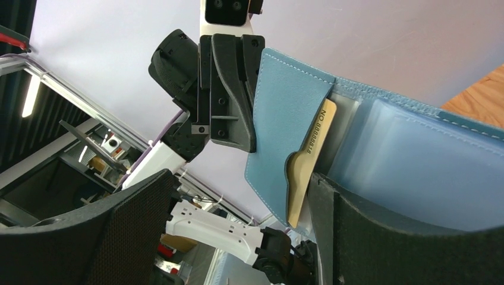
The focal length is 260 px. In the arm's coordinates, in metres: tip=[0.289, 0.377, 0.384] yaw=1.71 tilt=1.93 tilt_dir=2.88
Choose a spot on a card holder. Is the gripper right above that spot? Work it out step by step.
Card holder: pixel (285, 104)
Going straight down, the gripper lands at: (285, 213)
Gap right in the picture ~ 0.047 m
Gap up in the picture ~ 0.010 m
Picture right, in the arm's axes = (cos(yaw), sin(yaw)) = (cos(1.71), sin(1.71)) = (-0.139, 0.990)
Picture up, in the arm's axes = (-sin(yaw), cos(yaw)) = (-0.990, -0.139)
Move = gap right * picture right + gap up * picture up = 0.047 * (-0.139, 0.990) + 0.010 * (-0.990, -0.139) = (-0.016, 0.045) m
Target = tip + move = (0.289, 0.377) + (-0.016, 0.045) = (0.273, 0.422) m
Distance to move = sqrt((-0.016)**2 + 0.045**2) = 0.048 m
Lined up (within 0.02 m)? 0.048 >= 0.02, so no
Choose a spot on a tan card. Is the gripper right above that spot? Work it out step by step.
Tan card: pixel (309, 155)
Going straight down, the gripper lands at: (285, 213)
Gap right in the picture ~ 0.037 m
Gap up in the picture ~ -0.007 m, ignoring height (the point only appears above the landing spot because of the viewpoint)
Picture right, in the arm's axes = (cos(yaw), sin(yaw)) = (cos(1.71), sin(1.71)) = (-0.139, 0.990)
Picture up, in the arm's axes = (-sin(yaw), cos(yaw)) = (-0.990, -0.139)
Move = gap right * picture right + gap up * picture up = 0.037 * (-0.139, 0.990) + (-0.007) * (-0.990, -0.139) = (0.002, 0.038) m
Target = tip + move = (0.289, 0.377) + (0.002, 0.038) = (0.291, 0.415) m
Distance to move = sqrt(0.002**2 + 0.038**2) = 0.038 m
Lined up (within 0.02 m)? 0.038 >= 0.02, so no
